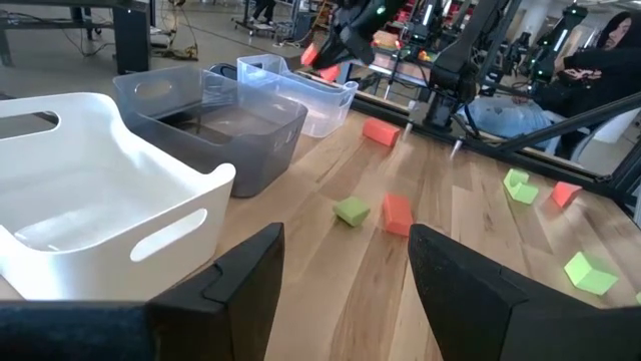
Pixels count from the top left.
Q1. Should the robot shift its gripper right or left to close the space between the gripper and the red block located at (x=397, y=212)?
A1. right

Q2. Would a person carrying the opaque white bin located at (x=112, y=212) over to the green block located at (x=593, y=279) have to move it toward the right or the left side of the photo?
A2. right

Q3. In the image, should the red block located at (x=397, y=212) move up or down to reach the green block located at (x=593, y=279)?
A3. down

